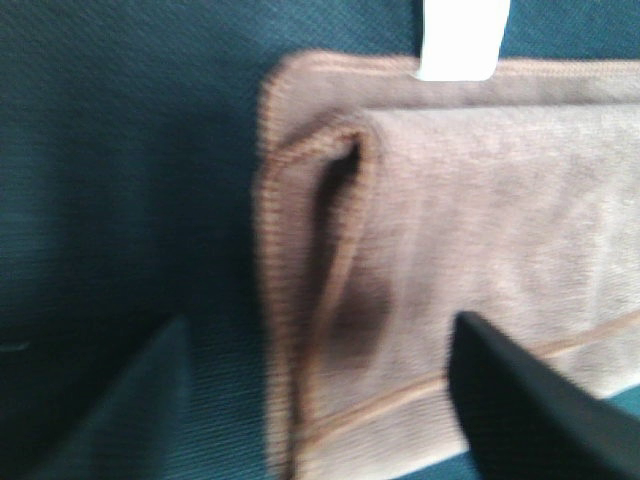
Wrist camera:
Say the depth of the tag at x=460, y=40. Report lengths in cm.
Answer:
16.0
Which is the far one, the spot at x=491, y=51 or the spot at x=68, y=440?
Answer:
spot at x=491, y=51
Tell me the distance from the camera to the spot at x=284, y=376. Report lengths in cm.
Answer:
13.9
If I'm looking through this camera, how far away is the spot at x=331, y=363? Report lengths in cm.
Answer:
14.4
